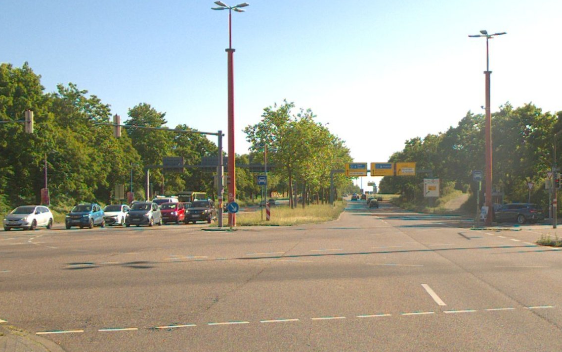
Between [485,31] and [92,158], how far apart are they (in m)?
43.2

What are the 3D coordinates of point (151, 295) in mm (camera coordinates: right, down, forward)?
(-2145, 1893, 13429)

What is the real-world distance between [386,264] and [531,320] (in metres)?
9.16

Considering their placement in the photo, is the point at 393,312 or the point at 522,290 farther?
the point at 522,290

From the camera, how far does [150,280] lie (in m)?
16.1

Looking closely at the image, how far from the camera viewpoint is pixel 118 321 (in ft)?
35.8

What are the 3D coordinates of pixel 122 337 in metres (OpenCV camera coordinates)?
(-1.85, 1.81, 9.55)

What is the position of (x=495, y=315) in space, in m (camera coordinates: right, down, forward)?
(3.07, 1.90, 11.16)

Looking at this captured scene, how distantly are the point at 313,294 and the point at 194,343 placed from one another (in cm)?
460

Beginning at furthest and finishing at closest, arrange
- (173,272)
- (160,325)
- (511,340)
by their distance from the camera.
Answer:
(173,272) → (160,325) → (511,340)

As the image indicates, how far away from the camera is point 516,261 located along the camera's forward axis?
20.6 m

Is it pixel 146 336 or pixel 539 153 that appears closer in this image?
pixel 146 336

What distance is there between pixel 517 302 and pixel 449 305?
49.2 inches

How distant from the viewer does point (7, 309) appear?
1202 centimetres

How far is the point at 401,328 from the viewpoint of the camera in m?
9.89

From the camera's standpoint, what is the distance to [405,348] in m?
8.63

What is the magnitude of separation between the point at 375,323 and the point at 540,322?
7.18 feet

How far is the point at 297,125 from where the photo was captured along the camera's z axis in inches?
3144

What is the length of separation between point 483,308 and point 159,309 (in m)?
4.81

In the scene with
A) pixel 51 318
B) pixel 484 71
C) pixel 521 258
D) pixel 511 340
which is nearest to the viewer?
pixel 511 340

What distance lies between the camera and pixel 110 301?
1276 centimetres

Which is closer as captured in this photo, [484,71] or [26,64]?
[484,71]

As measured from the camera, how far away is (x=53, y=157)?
77013mm
